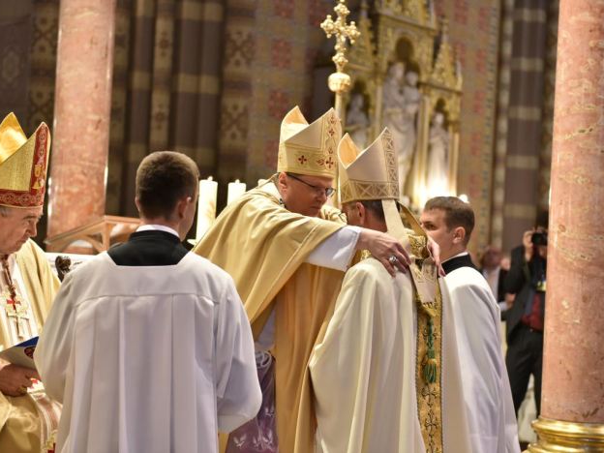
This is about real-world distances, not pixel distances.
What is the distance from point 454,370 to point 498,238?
1103cm

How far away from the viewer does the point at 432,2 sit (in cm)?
1318

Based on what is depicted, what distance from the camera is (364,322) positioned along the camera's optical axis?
3738 mm

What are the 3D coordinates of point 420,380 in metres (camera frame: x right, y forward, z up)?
(0.43, 3.94, -0.55)

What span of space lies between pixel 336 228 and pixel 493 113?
11.3m

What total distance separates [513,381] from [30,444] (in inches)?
188

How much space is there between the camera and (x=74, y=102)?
8478mm

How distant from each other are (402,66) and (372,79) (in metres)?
0.56

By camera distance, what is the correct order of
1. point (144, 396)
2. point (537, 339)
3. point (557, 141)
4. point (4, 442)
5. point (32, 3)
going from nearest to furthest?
1. point (144, 396)
2. point (4, 442)
3. point (557, 141)
4. point (537, 339)
5. point (32, 3)

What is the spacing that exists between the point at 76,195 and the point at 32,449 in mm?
4854

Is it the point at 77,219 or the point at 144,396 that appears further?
the point at 77,219

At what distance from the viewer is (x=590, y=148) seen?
627 centimetres

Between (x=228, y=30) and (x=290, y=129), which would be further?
(x=228, y=30)

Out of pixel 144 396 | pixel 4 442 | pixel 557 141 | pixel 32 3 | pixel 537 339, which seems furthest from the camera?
pixel 32 3

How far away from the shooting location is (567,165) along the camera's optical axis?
634 cm

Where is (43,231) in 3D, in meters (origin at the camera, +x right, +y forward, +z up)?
(-2.67, 11.28, -0.05)

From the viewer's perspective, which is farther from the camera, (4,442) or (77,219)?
(77,219)

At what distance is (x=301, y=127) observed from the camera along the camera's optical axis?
14.6 feet

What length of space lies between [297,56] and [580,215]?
6.43 meters

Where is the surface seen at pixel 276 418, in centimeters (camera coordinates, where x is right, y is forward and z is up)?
(-10, 414, -73)

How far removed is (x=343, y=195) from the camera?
4048mm

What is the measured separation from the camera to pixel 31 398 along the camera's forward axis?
392 centimetres

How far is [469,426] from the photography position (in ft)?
13.6
